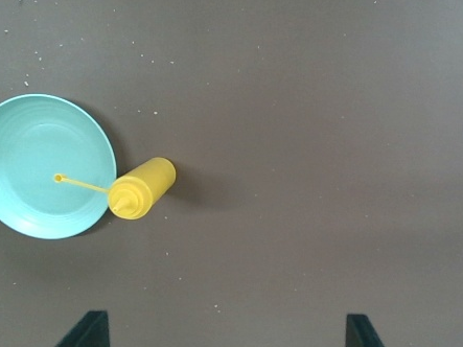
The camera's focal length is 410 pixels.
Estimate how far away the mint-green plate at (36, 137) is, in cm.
58.2
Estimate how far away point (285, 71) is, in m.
0.537
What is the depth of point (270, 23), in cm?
52.6
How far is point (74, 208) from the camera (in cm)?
56.8
